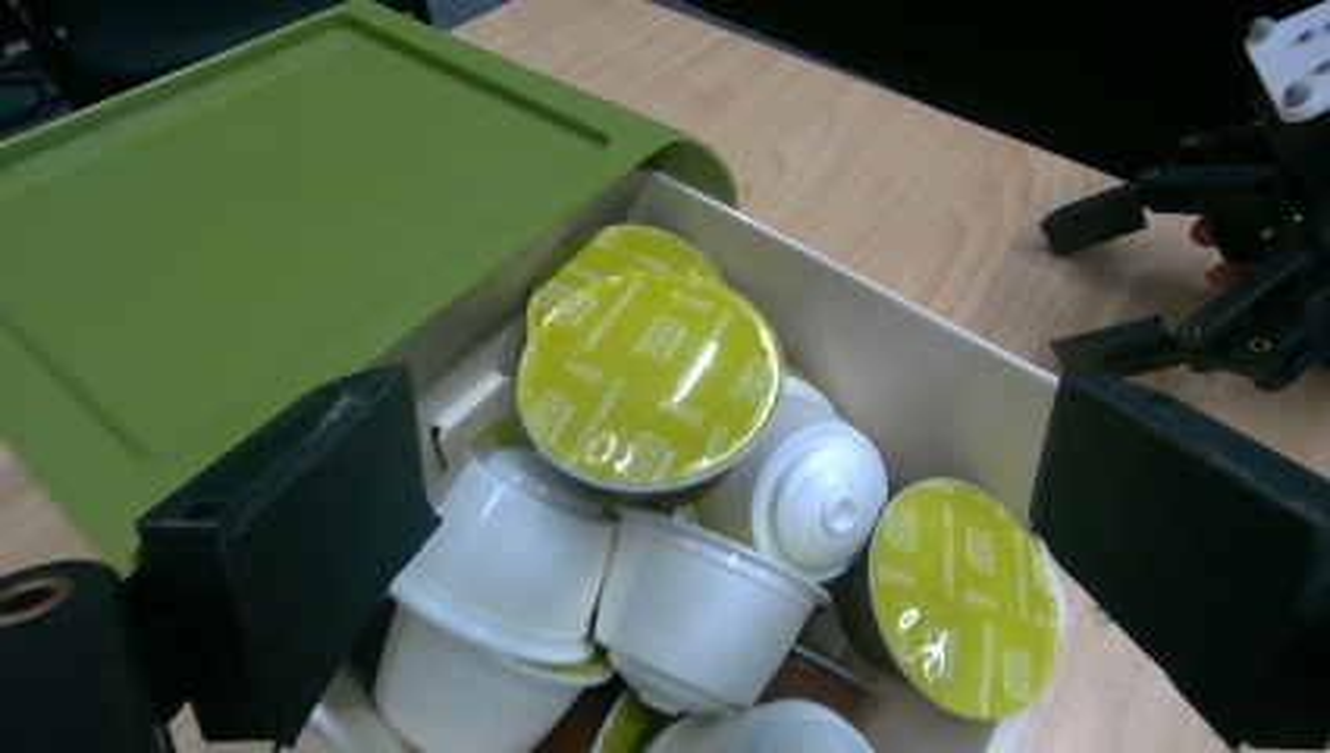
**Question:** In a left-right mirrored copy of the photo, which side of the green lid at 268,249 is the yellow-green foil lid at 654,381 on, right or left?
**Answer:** Left.

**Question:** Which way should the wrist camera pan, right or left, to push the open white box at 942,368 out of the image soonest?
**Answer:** Left.

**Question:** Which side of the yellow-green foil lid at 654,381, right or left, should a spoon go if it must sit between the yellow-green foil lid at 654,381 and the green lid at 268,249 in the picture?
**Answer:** Left.

